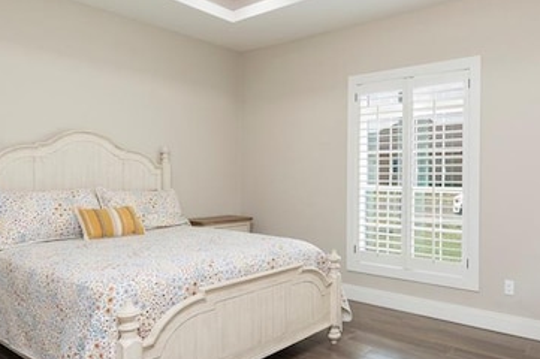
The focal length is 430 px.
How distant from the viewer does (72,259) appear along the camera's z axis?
111 inches

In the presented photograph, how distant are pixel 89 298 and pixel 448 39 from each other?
327 centimetres

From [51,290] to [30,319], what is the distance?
34 cm

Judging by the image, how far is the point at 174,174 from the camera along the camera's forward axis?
16.2ft

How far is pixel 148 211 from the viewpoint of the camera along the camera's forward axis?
4.23 metres

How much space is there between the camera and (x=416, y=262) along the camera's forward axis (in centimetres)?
378

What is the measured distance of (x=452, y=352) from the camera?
291 centimetres

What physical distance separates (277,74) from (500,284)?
327 cm

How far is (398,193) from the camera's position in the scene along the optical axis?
3.91m

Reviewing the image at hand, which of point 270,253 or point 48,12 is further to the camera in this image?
point 48,12

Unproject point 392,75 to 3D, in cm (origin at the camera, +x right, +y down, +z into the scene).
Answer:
(117, -98, 395)

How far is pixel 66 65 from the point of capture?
4.19 metres

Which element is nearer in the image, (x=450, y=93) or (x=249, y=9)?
(x=450, y=93)

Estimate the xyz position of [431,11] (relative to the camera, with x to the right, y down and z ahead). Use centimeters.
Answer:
(144, -150, 368)

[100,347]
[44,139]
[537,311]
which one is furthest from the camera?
[44,139]

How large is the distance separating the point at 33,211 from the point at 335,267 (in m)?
2.29

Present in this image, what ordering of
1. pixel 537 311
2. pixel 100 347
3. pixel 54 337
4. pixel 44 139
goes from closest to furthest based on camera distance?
pixel 100 347 → pixel 54 337 → pixel 537 311 → pixel 44 139

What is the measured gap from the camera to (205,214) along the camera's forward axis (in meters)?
5.18

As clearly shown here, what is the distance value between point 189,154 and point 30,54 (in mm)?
1691

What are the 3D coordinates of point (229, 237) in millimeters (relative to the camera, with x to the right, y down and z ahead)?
(-289, 456, 3517)

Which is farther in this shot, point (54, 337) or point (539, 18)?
point (539, 18)

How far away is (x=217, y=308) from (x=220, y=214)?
9.21 feet

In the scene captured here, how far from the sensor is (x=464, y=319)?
342 cm
